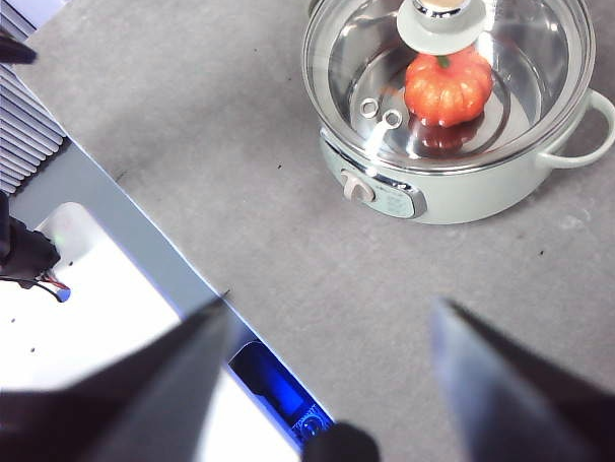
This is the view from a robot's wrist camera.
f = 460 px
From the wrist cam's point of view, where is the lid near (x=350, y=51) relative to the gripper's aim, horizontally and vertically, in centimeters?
right: 1.9, then up: 6.1
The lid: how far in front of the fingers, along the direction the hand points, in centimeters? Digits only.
38.4
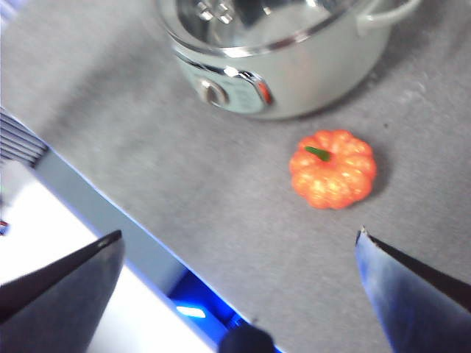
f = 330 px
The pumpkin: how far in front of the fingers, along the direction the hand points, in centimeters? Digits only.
17.9
